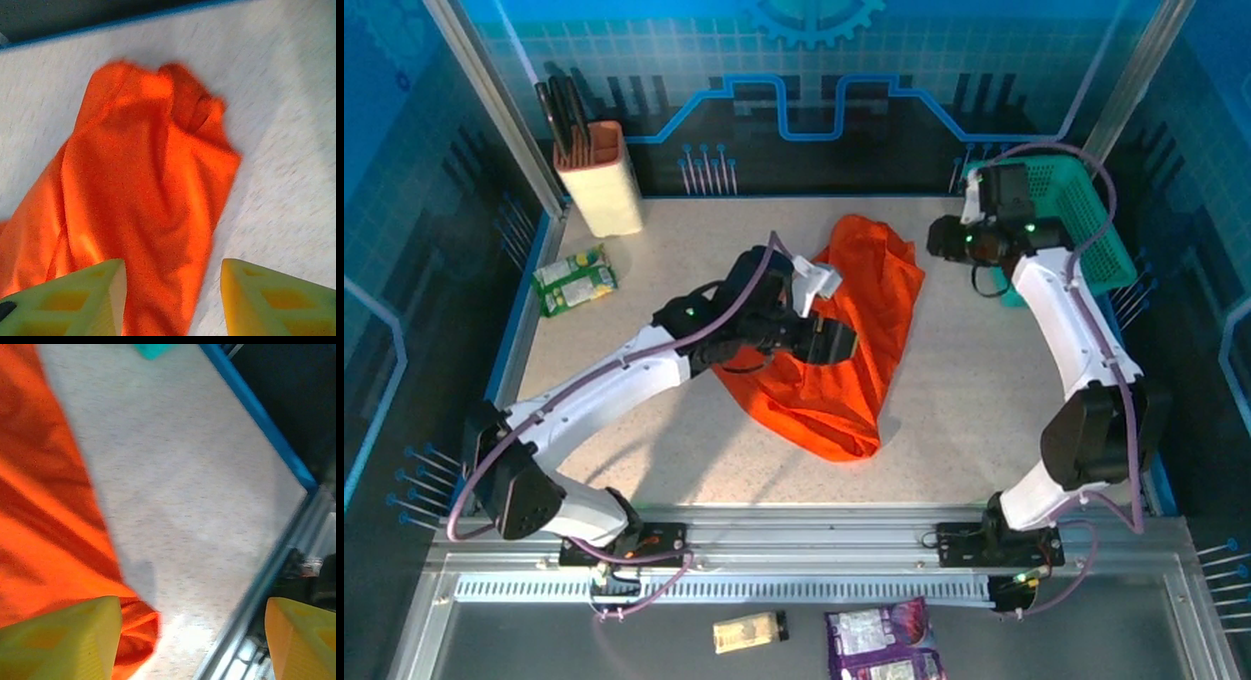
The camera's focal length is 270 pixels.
Before grasping the inside-out t-shirt at (x=21, y=498), does the gripper need to go left? (Y/N)
Answer: Y
Advance the TCP 0.14 m along its approach direction: would it remain short of the inside-out t-shirt at (x=21, y=498)? (Y/N)
Answer: Y
